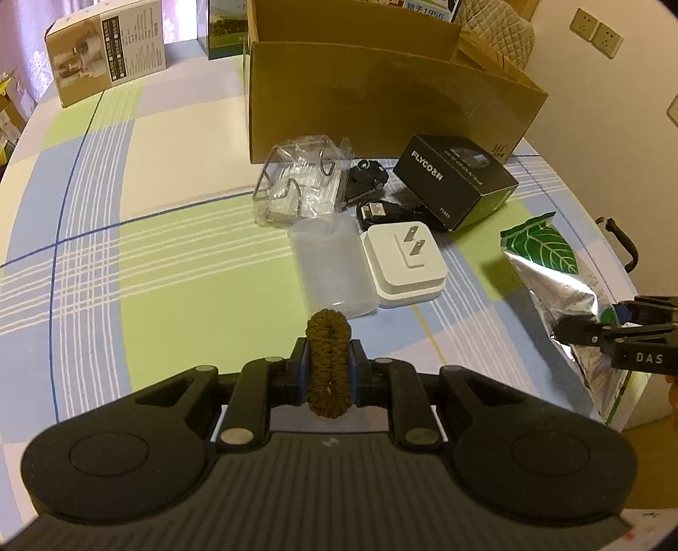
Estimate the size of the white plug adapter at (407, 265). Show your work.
True size ≈ 6.4 cm
Opposite edges: (395, 223), (418, 302)
Apparent size = √((418 - 395)² + (302 - 223)²) = 82 px
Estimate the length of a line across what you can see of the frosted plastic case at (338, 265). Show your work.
True size ≈ 5.2 cm
Opposite edges: (299, 276), (366, 259)
Apparent size = √((366 - 299)² + (276 - 259)²) = 69 px
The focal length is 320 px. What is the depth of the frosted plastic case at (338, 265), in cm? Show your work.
Depth = focal length × true size / apparent size = 320 × 5.2 / 69 = 24.1 cm
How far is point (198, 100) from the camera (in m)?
0.337
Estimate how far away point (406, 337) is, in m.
0.227
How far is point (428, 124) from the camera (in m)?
0.290
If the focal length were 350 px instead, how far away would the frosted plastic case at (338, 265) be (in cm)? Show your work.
Depth = focal length × true size / apparent size = 350 × 5.2 / 69 = 26.4 cm
